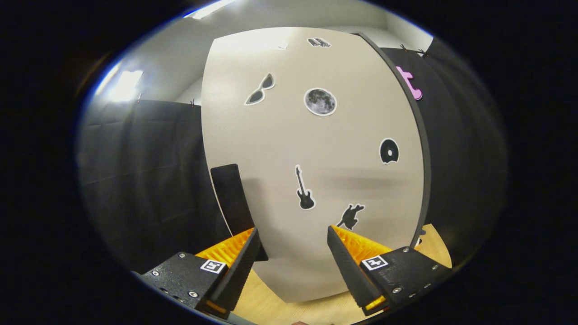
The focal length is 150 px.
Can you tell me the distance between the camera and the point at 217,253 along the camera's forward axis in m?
0.089

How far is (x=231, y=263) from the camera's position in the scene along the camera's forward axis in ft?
0.259
